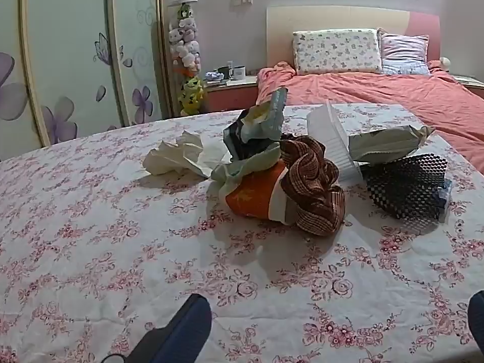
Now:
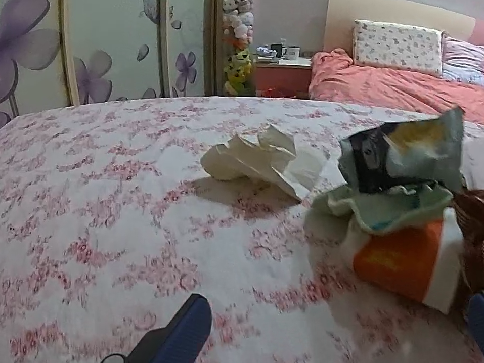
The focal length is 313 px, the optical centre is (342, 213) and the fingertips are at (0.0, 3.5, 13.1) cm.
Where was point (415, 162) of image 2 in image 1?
[253, 129]
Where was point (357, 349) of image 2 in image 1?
[226, 252]
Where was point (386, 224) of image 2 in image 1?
[238, 171]
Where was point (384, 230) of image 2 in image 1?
[237, 175]
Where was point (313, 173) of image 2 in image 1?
[218, 159]
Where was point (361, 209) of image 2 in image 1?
[230, 167]
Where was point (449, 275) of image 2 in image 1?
[280, 196]
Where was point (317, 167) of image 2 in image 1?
[221, 155]
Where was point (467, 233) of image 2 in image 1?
[287, 165]
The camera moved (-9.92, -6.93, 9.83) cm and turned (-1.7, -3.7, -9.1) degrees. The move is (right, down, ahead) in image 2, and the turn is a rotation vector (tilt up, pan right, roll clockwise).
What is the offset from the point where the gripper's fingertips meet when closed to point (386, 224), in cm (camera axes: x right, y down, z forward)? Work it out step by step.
Same point in image 1: (238, 171)
Lens distortion: small
With the camera's turn undone = (238, 171) rotated by (1.7, 3.7, 9.1) degrees = (268, 148)
Disparity in x = 268 - 386 = -118 px
Pixels from centre = 268 - 342 = -74 px
Depth = (focal length * move right - pixels from centre * move ahead) / disparity = (313 * (-9.92) - (-74) * 9.83) / (-118) = (-3104.96 - (-727.42)) / (-118) = -2377.54 / (-118) = 20.1 cm
Right of the camera = (x - centre x) * depth / focal length = (386 - 342) * 20.1 / 313 = 2.8 cm
Down from the camera = (y - centre y) * depth / focal length = (224 - 213) * 20.1 / 313 = 0.7 cm
From the fingertips = (right, down, depth) - fingertips = (2.8, 0.7, 20.1) - (0.0, 3.5, 13.1) = (2.8, -2.8, 7.0) cm
Between the fingers? no
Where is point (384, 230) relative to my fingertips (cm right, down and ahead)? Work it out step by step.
Same point in image 1: (237, 175)
Lens distortion: small
With the camera's turn undone = (237, 175) rotated by (1.7, 3.7, 9.1) degrees = (266, 152)
Disparity in x = 266 - 384 = -118 px
Pixels from centre = 266 - 342 = -76 px
Depth = (focal length * move right - pixels from centre * move ahead) / disparity = (313 * (-9.92) - (-76) * 9.83) / (-118) = (-3104.96 - (-747.08)) / (-118) = -2357.88 / (-118) = 20.0 cm
Right of the camera = (x - centre x) * depth / focal length = (384 - 342) * 20.0 / 313 = 2.7 cm
Down from the camera = (y - centre y) * depth / focal length = (230 - 213) * 20.0 / 313 = 1.1 cm
From the fingertips = (right, down, depth) - fingertips = (2.7, 1.1, 20.0) - (0.0, 3.5, 13.1) = (2.7, -2.4, 6.9) cm
Between the fingers? no
